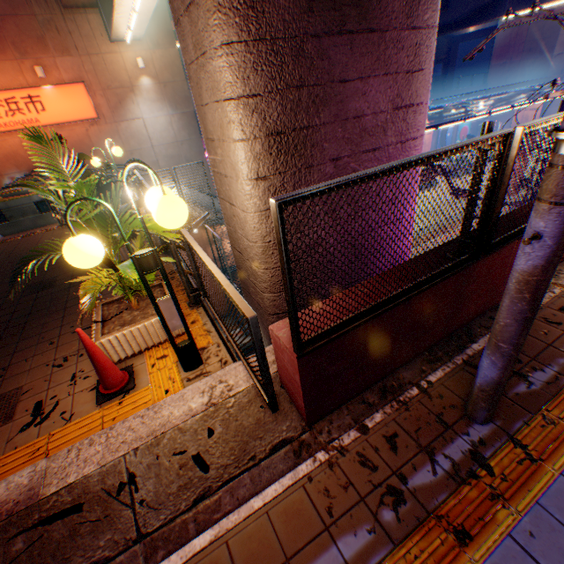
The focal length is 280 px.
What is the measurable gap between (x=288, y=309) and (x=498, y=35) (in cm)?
4818

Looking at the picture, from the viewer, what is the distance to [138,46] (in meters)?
14.9

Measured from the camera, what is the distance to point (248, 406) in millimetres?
2838

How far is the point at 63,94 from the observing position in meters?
14.1

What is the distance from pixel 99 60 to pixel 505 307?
792 inches

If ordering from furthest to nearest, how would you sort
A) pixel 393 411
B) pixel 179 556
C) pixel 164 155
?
pixel 164 155 > pixel 393 411 > pixel 179 556

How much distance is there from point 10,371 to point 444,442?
5.24 metres

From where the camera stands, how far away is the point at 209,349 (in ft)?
11.9

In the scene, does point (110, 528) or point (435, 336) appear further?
point (435, 336)

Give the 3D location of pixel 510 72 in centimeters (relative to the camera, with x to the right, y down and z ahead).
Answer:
(2628, -2405, 3241)

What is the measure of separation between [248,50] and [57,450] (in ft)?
13.8

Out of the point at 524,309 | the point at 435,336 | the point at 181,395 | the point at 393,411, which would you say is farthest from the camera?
the point at 435,336

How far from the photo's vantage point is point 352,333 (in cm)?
243

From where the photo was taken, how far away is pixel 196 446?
259 centimetres

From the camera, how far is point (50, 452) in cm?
271

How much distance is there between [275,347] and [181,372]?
1.40m

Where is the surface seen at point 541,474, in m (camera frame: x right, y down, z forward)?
(2.02, 1.50, 2.20)

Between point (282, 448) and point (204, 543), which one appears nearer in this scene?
point (204, 543)

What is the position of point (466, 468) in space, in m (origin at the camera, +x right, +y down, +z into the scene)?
(1.51, 1.52, 2.30)

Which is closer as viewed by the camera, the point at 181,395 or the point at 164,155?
the point at 181,395

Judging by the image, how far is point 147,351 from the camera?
372cm

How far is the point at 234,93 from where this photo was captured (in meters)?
2.78

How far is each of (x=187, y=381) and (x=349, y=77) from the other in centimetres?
392
